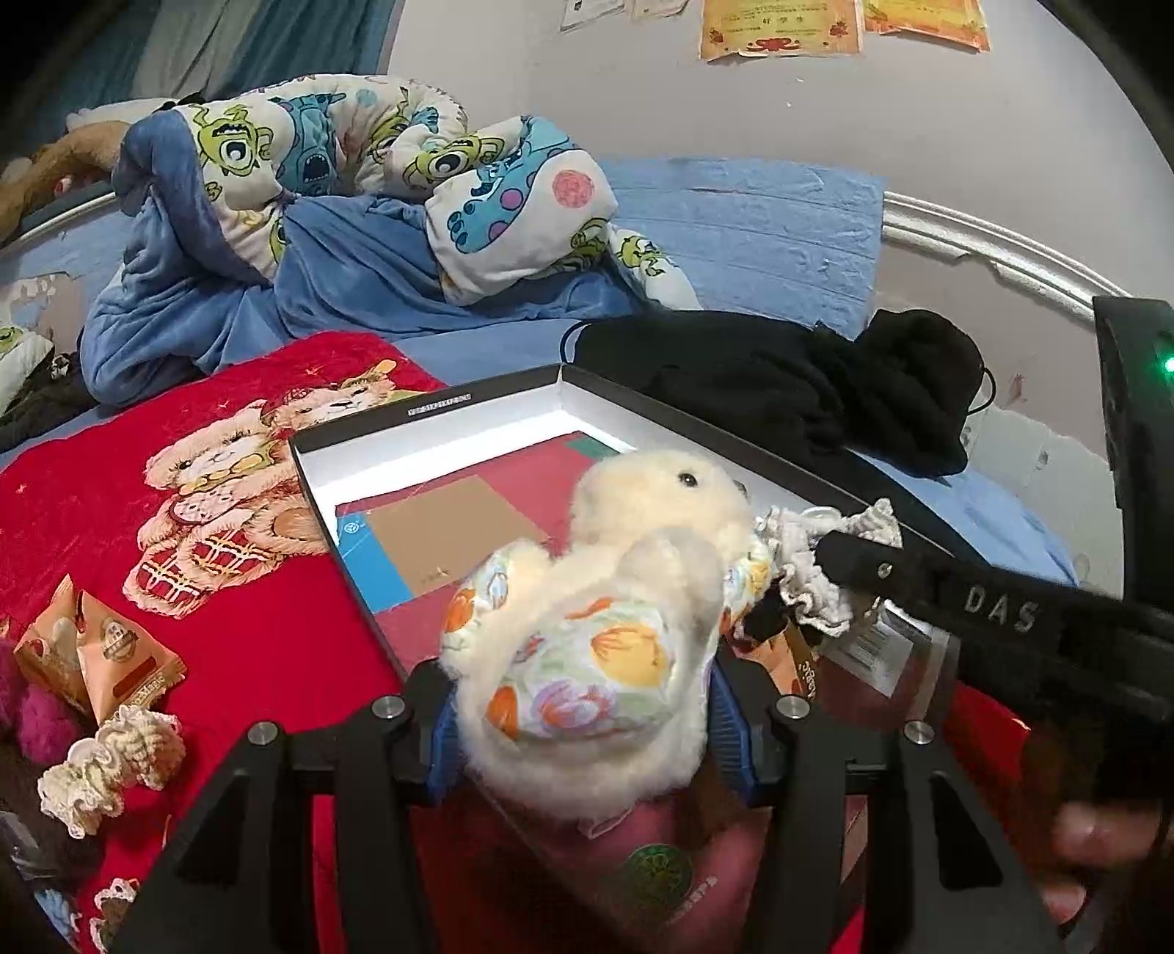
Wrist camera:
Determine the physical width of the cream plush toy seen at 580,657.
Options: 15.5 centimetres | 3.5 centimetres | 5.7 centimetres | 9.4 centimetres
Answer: 5.7 centimetres
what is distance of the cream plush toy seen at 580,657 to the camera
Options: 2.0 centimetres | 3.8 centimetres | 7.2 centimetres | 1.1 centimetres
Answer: 7.2 centimetres
